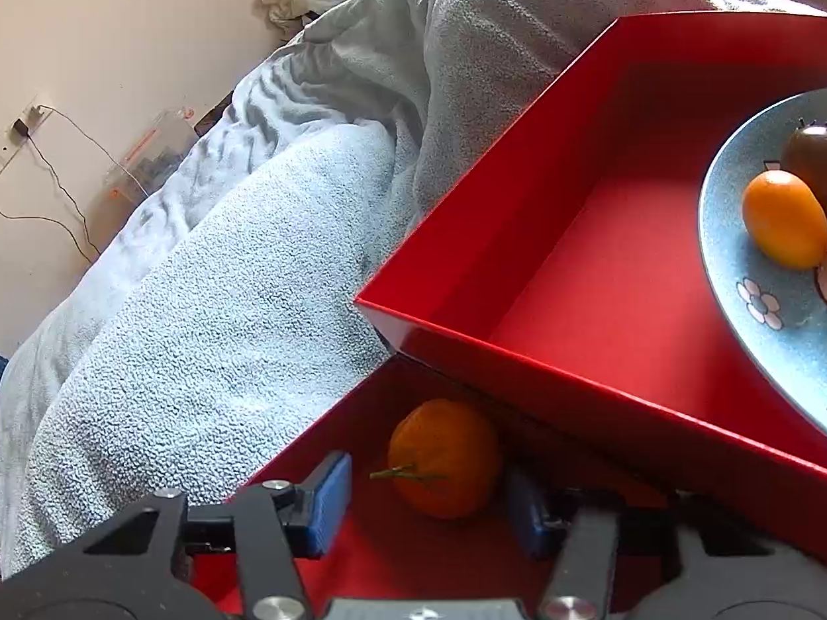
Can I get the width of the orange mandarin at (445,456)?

3.7 cm or so.

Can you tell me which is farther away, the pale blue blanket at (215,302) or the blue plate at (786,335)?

The pale blue blanket is deeper.

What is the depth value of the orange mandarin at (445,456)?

I'd estimate 14.3 cm.

